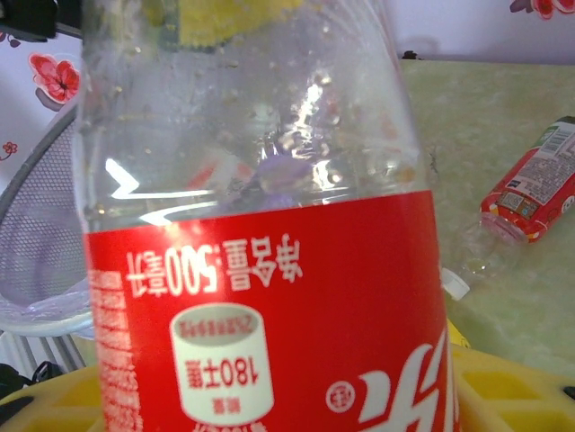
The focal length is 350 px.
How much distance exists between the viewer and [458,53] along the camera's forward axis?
0.553 meters

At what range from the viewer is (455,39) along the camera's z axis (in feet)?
1.766

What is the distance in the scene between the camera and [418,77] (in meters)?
0.562

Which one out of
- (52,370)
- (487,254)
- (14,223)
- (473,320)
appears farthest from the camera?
(52,370)

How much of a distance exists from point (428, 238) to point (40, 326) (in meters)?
0.167

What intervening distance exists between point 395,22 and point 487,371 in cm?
63.9

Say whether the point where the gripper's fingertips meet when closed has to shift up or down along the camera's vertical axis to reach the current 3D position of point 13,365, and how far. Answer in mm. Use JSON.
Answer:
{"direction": "down", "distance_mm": 215}

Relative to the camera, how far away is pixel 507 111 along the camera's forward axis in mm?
452

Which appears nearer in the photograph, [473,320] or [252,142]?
[252,142]

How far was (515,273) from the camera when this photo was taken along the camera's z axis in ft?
1.117

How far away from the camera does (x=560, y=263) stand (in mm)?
329

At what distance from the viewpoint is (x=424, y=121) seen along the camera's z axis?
50.3 centimetres

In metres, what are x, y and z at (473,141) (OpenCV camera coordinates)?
(0.236, -0.096, 0.447)

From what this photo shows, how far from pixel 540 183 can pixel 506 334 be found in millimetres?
142

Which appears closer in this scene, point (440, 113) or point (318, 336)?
point (318, 336)

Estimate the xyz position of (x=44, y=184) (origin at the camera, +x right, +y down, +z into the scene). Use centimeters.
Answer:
(-20.0, -2.6, 28.3)

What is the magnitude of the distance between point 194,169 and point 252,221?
1.6 centimetres

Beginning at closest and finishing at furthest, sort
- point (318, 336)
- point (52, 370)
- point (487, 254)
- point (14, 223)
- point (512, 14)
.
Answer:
point (318, 336) → point (14, 223) → point (487, 254) → point (512, 14) → point (52, 370)

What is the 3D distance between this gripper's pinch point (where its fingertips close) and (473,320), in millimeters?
303

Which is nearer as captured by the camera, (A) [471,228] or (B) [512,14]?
(A) [471,228]

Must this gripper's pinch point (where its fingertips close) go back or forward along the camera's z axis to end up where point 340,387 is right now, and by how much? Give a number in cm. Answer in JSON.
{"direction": "back", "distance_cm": 4.4}

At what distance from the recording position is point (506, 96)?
1.527ft

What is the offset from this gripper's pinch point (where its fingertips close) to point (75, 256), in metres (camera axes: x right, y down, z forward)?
(-0.165, -0.007, 0.171)

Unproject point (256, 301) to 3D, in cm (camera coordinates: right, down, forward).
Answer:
(-0.5, 1.2, 4.8)

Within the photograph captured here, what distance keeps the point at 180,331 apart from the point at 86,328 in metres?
0.132

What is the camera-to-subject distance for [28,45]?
22.79 inches

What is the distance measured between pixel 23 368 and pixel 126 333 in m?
0.705
